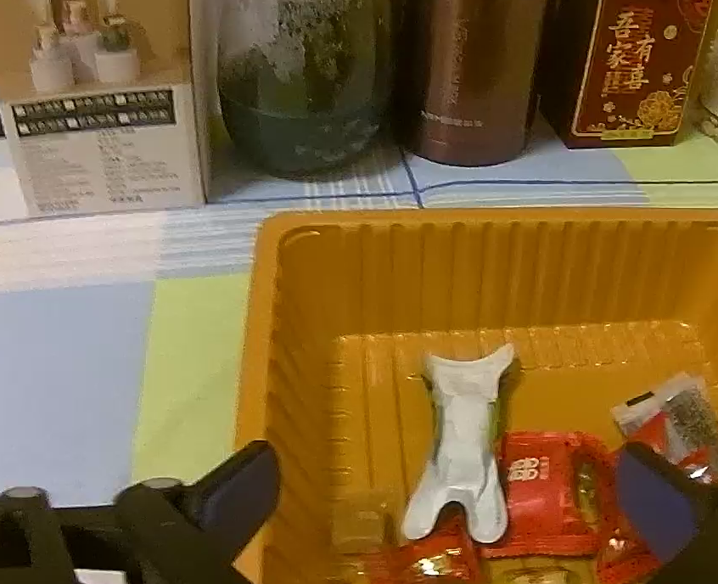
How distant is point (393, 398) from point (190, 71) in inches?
8.75

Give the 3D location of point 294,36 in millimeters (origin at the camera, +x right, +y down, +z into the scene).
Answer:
(-43, -157, 369)

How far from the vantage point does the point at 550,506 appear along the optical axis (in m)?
0.24

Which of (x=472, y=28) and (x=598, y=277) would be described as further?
(x=472, y=28)

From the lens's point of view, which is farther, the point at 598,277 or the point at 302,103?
the point at 302,103

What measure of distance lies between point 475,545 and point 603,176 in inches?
12.78

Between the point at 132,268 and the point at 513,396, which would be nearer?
the point at 513,396

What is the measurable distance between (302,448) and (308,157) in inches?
9.01

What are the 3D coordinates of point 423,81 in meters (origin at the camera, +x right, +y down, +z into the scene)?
(0.043, -0.149, 0.430)

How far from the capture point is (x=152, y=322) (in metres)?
0.35

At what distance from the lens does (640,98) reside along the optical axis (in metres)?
0.45

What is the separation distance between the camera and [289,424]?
0.842 feet

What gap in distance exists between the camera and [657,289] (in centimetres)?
33.7

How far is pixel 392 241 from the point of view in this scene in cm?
31.9

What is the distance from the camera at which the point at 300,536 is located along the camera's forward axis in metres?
0.23

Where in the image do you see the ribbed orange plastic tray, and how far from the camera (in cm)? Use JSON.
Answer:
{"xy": [382, 270], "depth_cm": 32.6}

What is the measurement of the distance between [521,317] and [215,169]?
0.809 ft

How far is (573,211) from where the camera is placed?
320 mm
